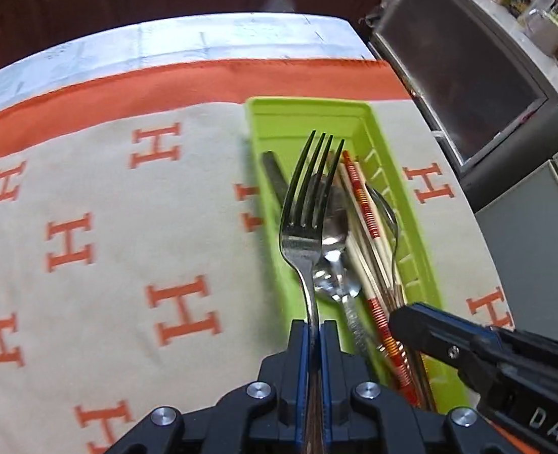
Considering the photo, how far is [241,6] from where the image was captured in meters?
0.701

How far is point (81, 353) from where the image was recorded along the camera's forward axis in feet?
0.588

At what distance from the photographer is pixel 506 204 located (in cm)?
53.4

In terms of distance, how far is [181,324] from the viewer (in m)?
0.202

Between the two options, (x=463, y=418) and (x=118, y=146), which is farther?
(x=118, y=146)

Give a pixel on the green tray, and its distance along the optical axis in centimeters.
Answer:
[364,123], 27.4 centimeters

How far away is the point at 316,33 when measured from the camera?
39.0 cm

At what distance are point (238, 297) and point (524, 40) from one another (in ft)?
2.425

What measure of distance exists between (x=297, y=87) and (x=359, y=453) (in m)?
0.333

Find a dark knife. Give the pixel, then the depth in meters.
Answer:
(275, 179), 0.216 meters

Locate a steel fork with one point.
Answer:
(308, 210)

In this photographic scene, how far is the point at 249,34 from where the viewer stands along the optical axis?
362mm

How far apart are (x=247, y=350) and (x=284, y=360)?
12.1 centimetres

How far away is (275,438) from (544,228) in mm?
638

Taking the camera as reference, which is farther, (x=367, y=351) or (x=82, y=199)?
(x=82, y=199)

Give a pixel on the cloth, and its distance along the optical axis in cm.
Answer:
[71,210], 22.1 cm

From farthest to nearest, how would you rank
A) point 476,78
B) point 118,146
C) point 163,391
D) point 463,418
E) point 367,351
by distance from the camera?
point 476,78 → point 118,146 → point 367,351 → point 163,391 → point 463,418

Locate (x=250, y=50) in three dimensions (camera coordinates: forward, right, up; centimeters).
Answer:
(34.5, -4.1, 21.9)

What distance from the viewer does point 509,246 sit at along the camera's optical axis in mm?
531

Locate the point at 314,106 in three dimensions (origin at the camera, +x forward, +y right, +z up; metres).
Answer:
(0.257, 0.029, 0.106)

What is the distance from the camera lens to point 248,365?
0.650ft
